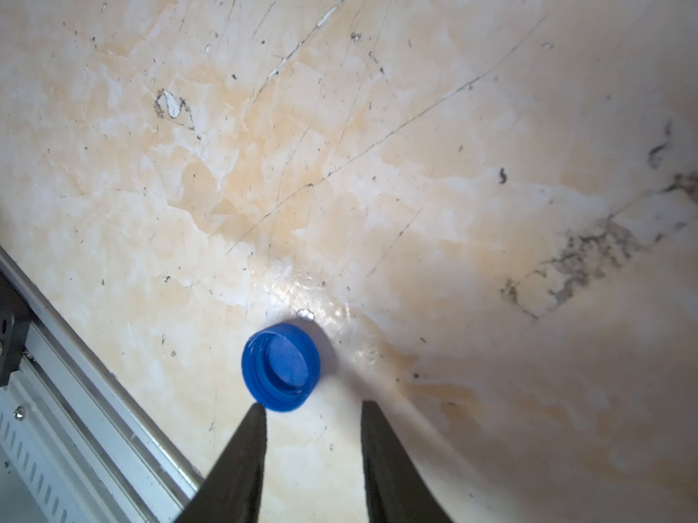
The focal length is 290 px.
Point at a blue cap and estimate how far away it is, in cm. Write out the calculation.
Location: (281, 366)
Edges: (245, 383), (318, 353)
Size in pixels = √((318 − 245)² + (383 − 353)²) = 79 px
Real size ≈ 3.4 cm
Depth = focal length × real size ÷ size in pixels = 290 × 3.4 ÷ 79 = 12.5 cm
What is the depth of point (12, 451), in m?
0.234
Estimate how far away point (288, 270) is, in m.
0.130
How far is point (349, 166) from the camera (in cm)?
11.8
